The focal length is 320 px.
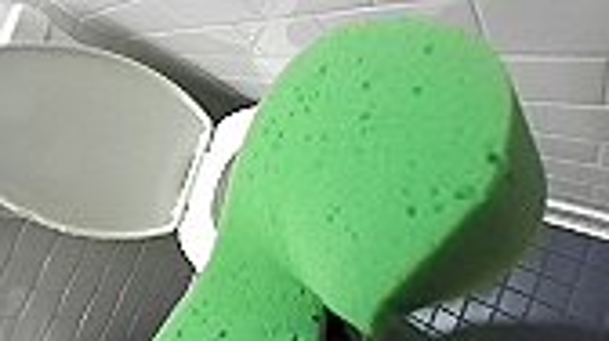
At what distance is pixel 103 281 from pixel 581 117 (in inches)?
46.00

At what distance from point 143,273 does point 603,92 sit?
1187 millimetres

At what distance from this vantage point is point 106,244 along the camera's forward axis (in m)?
0.95

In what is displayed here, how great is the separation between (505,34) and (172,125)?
2.168ft

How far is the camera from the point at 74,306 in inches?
36.15

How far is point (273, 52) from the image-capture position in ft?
1.63

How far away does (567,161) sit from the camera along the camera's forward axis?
47.7cm

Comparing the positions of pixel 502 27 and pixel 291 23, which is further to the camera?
pixel 291 23

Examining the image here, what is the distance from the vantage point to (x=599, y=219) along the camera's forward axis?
1.963 ft

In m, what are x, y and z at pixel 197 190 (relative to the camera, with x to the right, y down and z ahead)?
(-0.214, 0.037, 0.690)

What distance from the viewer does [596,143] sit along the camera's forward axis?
378 millimetres

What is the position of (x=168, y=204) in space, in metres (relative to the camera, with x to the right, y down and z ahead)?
(-0.295, 0.073, 0.734)

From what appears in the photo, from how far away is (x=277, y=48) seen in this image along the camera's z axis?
477 millimetres

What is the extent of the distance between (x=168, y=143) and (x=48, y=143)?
9.01 inches

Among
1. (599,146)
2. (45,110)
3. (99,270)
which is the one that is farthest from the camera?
(99,270)

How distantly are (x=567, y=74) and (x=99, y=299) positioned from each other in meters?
1.19

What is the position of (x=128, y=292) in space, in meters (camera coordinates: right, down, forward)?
(-0.551, 0.391, 1.039)

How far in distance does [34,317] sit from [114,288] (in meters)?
0.20

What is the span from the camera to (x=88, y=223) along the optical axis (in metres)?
0.62

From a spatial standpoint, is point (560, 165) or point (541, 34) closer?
point (541, 34)

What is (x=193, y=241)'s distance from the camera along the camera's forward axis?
64.2cm

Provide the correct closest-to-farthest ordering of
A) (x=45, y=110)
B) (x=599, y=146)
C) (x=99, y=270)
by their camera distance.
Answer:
(x=599, y=146)
(x=45, y=110)
(x=99, y=270)

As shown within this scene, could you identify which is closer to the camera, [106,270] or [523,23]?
[523,23]
